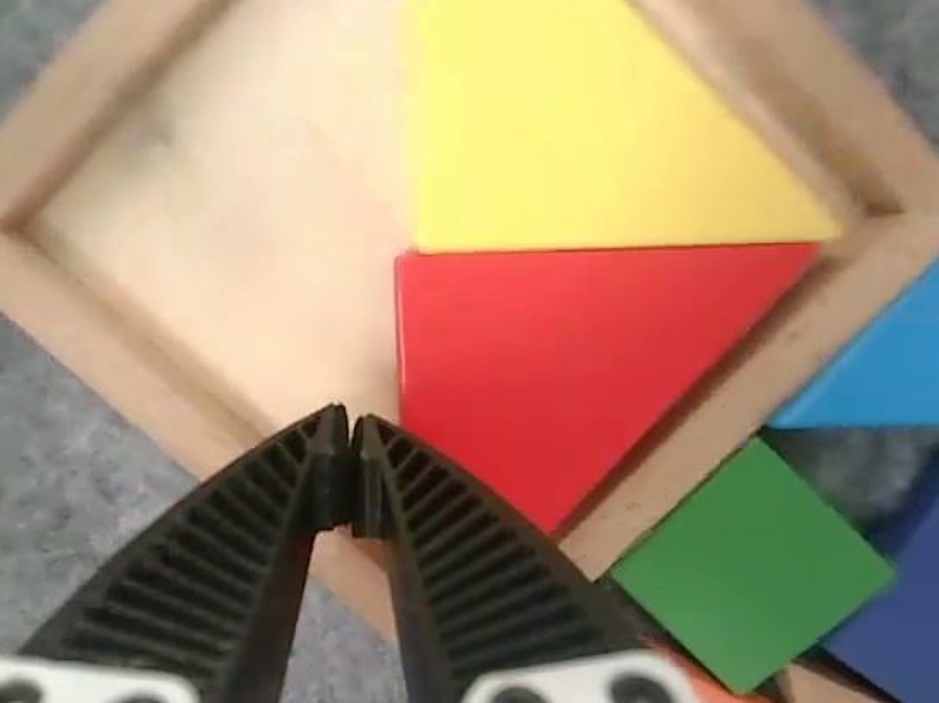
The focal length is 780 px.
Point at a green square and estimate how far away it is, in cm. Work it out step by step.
Pixel: (743, 560)
Opposite edges: (681, 643), (823, 502)
Apparent size = sqrt((823 - 681)**2 + (643 - 502)**2) = 200 px
Real size ~ 3.6 cm
Depth = focal length * real size / apparent size = 780 * 3.6 / 200 = 14.0 cm
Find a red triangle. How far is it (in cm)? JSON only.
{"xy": [565, 361], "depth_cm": 13.1}
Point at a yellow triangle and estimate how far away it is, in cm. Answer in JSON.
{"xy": [565, 88], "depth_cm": 12.4}
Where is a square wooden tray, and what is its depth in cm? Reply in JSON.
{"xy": [69, 271], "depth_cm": 13.5}
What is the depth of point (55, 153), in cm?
12.6
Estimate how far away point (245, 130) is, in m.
0.131
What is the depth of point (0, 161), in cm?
12.6
